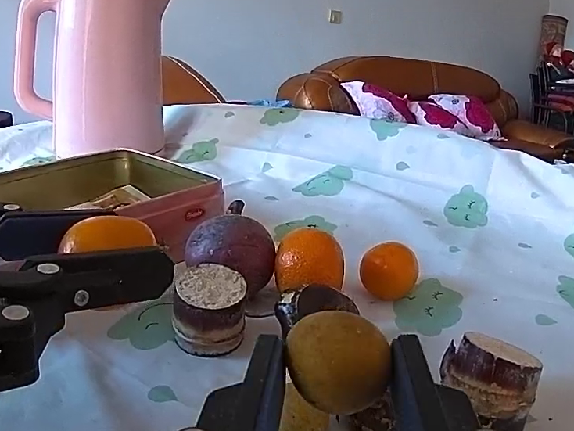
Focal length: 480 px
If the image were wrongly displayed as its mirror image, which way would one look from the small yellow-brown fruit located at column 338, row 355 to find the larger orange located at column 99, row 231, right or left?
[a] left
[b] right
-> b
Swinging the camera right or left would put the pink kettle located at column 108, row 37 farther from the centre of view. Which is it?
[a] right
[b] left
-> a
Suppose I flip the picture like a mirror. Where does the small yellow-brown fruit located at column 338, row 355 land relative to the pink kettle located at column 108, row 37: left or right?
[a] left
[b] right
-> a
To move the larger orange located at column 99, row 231 farther from the middle of the picture, which way would it have to go, right or left?
[a] right
[b] left
-> b
In a depth map from this camera where larger values mean farther, would the pink kettle located at column 108, row 37 have a larger value than the larger orange located at column 99, row 231?
[a] yes
[b] no
-> a
